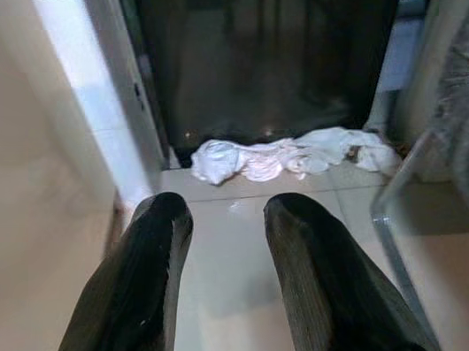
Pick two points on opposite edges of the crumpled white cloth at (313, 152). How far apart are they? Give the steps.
True span: about 54.6 cm
Endpoints: (192, 162), (392, 147)
Span in pixels = sqrt((392 - 192)^2 + (162 - 147)^2) = 201 px
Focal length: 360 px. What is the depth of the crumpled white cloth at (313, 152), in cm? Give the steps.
Distance from the camera = focal length * true span / span in pixels = 360 * 54.6 / 201 = 97.8 cm
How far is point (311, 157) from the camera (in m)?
1.000
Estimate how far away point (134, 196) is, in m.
0.884
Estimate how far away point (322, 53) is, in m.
0.927
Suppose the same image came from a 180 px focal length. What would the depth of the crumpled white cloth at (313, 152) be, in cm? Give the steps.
Distance from the camera = focal length * true span / span in pixels = 180 * 54.6 / 201 = 48.9 cm
